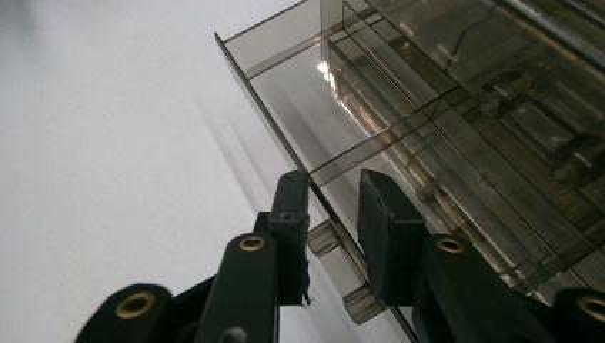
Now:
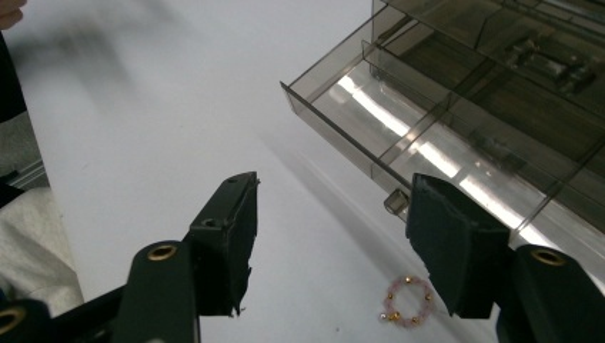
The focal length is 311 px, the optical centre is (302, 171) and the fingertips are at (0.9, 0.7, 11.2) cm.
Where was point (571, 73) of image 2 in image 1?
[576, 151]
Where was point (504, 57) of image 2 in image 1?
[479, 98]
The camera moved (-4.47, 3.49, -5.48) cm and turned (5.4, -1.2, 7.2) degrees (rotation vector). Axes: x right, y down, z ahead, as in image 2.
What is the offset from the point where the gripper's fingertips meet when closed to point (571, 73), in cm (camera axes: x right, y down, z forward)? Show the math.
Same point in image 1: (576, 151)
Lens distortion: small
Corrected for the turn = (576, 151) rotated by (-5.4, 1.2, -7.2) degrees = (583, 145)
Shift in y = 145 - 73 = 72 px
Pixels from centre = 145 - 171 = -26 px
Depth = (focal length · move down - pixels from centre · move ahead) / shift = (311 · 3.49 - (-26) · (-5.48)) / 72 = (1085.39 - 142.48) / 72 = 942.91 / 72 = 13.1 cm
Right of the camera = (x - centre x) · depth / focal length = (571 - 302) · 13.1 / 311 = 11.3 cm
Down from the camera = (y - centre y) · depth / focal length = (73 - 171) · 13.1 / 311 = -4.1 cm
Offset = (right, down, depth) - fingertips = (11.3, -4.1, 13.1) - (0.9, 0.7, 11.2) = (10.4, -4.8, 1.9) cm
Between the fingers? no
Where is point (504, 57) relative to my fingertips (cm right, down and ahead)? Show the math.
Same point in image 1: (479, 98)
Lens distortion: small
Corrected for the turn = (479, 98) rotated by (-5.4, 1.2, -7.2) degrees = (475, 106)
Shift in y = 106 - 57 = 49 px
Pixels from centre = 106 - 171 = -65 px
Depth = (focal length · move down - pixels from centre · move ahead) / shift = (311 · 3.49 - (-65) · (-5.48)) / 49 = (1085.39 - 356.2) / 49 = 729.19 / 49 = 14.9 cm
Right of the camera ≈ 9.8 cm
Down from the camera ≈ -5.5 cm
Offset = (right, down, depth) - fingertips = (9.8, -5.5, 14.9) - (0.9, 0.7, 11.2) = (8.9, -6.2, 3.7) cm
Between the fingers? no
